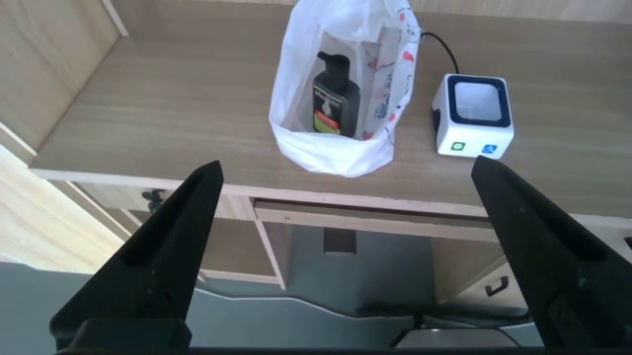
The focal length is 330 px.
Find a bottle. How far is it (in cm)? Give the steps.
Position in the image: (337, 90)
Endpoints: (313, 91), (360, 97)
Apparent size = √((360 - 313)² + (97 - 91)²) = 47 px
Real size ≈ 6.2 cm
Depth = focal length × real size / apparent size = 330 × 6.2 / 47 = 43.5 cm
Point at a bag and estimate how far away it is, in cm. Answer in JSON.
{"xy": [367, 30], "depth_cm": 56.7}
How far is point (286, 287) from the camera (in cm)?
105.4
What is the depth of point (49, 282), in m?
1.109
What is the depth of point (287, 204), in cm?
53.9
